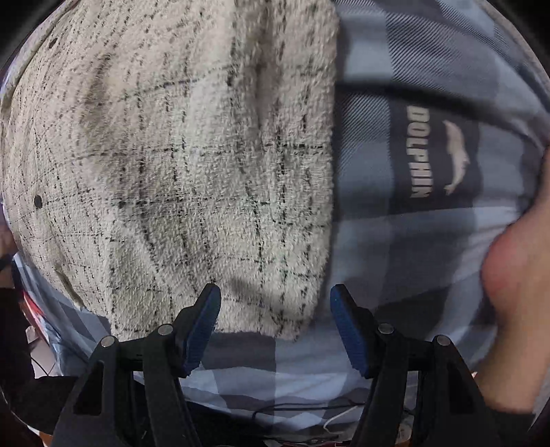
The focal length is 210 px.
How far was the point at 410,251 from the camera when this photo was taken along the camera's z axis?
69 mm

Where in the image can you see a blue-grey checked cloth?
[429, 258]

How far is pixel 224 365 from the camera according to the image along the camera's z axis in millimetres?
99

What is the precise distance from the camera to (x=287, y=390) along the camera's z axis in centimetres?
10.2

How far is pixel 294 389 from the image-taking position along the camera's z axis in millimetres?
102

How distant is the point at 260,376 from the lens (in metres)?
0.10

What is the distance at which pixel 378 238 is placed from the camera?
69 mm

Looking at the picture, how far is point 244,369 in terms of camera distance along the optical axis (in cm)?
9.8
